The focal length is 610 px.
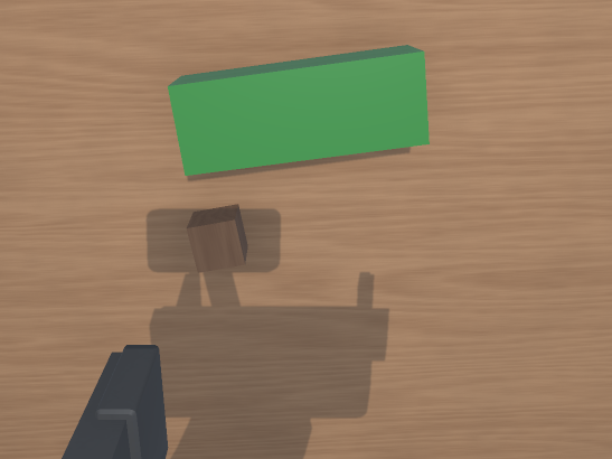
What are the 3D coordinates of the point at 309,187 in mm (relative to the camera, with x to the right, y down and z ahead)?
(2, -30, 431)

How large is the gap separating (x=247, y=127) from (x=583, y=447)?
0.394m

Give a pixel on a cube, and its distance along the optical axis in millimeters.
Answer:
(217, 239), 407 millimeters

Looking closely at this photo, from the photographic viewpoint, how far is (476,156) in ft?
1.402

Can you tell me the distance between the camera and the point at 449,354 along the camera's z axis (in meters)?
0.485

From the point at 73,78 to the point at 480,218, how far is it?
30.0 centimetres

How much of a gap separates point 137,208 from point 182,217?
0.033m

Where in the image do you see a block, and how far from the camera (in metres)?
(301, 110), 0.361 metres

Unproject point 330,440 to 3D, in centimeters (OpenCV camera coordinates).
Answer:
(2.0, 17.5, 51.1)

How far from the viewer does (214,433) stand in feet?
1.658

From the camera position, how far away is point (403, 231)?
446 mm

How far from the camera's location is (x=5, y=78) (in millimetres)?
397

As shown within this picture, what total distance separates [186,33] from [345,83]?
115 mm

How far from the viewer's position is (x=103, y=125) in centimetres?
41.1

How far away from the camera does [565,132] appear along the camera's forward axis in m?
0.424

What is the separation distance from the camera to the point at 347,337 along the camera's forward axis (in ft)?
1.563
